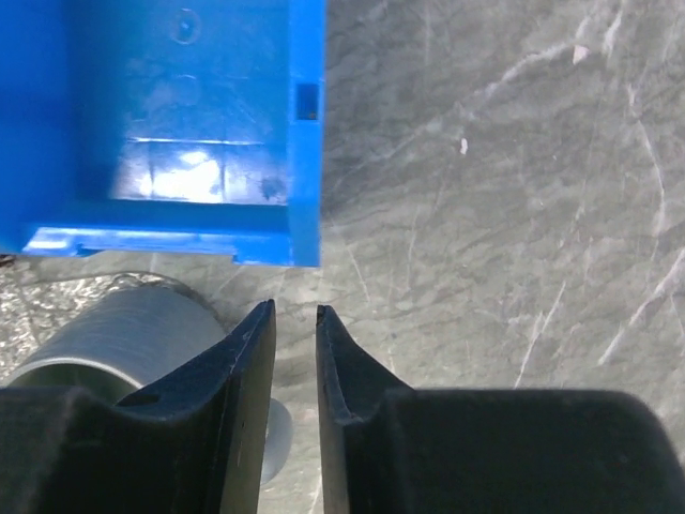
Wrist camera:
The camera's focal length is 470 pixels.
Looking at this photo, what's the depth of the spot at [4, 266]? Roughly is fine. Approximately 10 inches.
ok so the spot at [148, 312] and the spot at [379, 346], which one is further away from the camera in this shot The spot at [379, 346].
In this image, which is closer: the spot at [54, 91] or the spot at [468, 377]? The spot at [54, 91].
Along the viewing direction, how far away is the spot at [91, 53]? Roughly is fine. Approximately 9 inches.
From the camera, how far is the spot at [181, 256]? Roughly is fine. Approximately 10 inches.
